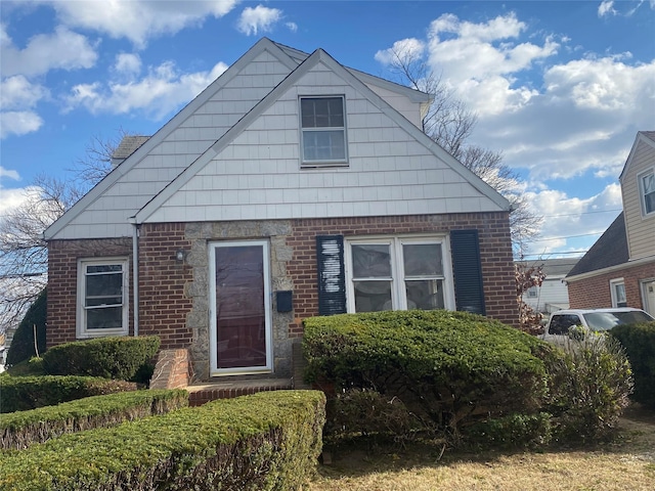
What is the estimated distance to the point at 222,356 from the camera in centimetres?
827

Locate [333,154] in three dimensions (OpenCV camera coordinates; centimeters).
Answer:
(9, -148, 887)

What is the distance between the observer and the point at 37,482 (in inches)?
92.4

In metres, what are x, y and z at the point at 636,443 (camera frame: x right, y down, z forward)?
(3.45, 2.21, 6.05)

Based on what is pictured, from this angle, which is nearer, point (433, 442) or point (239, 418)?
point (239, 418)

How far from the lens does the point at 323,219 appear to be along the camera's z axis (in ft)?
28.1

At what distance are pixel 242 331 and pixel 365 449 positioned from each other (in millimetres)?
3100

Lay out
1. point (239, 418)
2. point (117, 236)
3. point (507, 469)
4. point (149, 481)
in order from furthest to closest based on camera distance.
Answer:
point (117, 236), point (507, 469), point (239, 418), point (149, 481)

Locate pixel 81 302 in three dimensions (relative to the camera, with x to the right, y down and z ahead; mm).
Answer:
(-4413, 1018, 9711)

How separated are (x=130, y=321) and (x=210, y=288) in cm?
226

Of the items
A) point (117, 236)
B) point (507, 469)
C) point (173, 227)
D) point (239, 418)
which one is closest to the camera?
point (239, 418)

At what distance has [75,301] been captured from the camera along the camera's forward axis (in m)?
9.64

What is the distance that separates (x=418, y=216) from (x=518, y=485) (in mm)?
4709

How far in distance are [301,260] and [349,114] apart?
2551 millimetres

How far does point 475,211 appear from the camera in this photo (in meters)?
8.67

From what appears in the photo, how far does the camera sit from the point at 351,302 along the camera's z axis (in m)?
8.45

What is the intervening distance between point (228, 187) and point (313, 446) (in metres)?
4.79

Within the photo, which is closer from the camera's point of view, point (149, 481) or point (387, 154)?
point (149, 481)

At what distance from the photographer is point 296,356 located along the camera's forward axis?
728cm

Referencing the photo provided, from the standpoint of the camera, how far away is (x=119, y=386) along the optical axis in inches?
270

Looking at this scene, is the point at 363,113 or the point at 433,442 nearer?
the point at 433,442

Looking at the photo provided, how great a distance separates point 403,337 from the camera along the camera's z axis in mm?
5871

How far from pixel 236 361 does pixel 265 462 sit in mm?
4829
